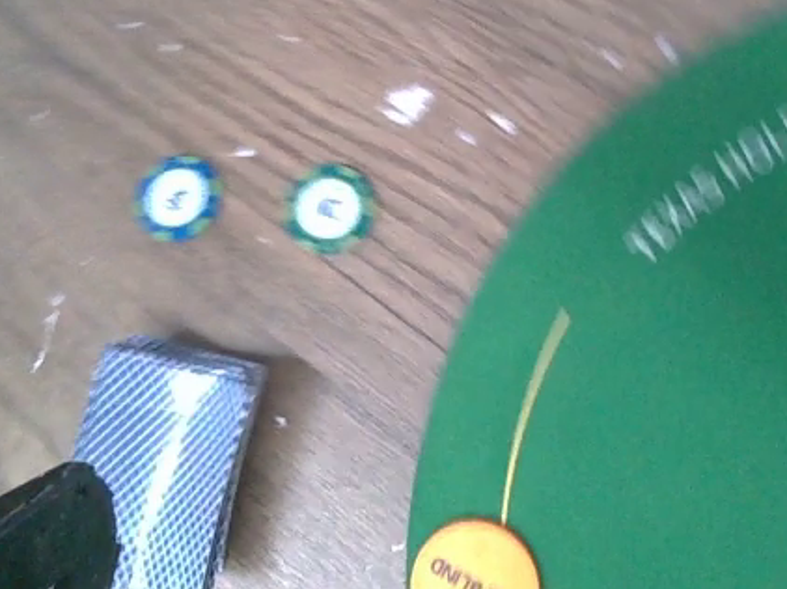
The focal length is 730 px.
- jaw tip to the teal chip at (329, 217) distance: 22.7 centimeters
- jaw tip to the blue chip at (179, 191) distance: 26.6 centimeters
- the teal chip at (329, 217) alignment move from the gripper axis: 5.4 centimeters left / 4.9 centimeters down
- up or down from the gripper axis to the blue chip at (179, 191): down
